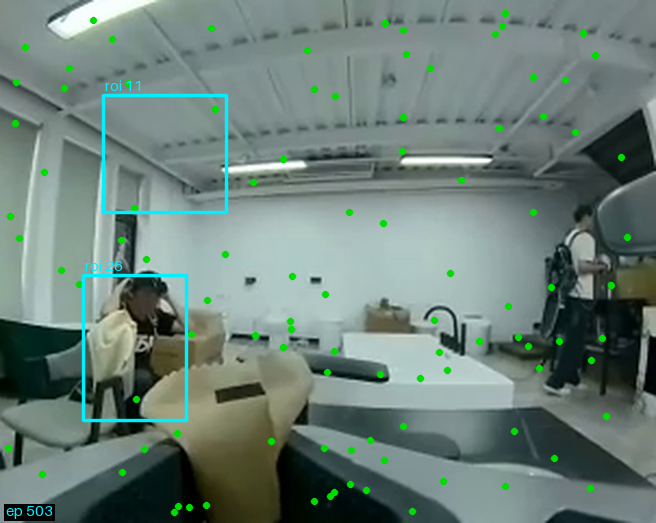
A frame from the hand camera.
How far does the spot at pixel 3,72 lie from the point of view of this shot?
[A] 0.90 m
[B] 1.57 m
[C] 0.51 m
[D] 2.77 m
B
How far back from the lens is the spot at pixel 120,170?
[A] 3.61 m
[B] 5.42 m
A
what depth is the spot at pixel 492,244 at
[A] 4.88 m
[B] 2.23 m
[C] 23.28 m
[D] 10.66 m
A
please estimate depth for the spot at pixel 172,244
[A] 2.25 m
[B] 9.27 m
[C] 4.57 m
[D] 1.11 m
C
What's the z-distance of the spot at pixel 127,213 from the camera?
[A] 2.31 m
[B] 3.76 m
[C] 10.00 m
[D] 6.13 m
B
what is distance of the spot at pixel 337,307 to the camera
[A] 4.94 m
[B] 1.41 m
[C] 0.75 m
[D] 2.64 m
A
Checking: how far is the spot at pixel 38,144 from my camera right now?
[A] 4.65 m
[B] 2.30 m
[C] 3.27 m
B
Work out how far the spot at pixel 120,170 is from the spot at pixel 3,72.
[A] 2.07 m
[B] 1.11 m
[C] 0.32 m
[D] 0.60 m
A
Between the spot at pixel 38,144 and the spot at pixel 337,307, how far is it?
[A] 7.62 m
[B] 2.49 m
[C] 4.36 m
C
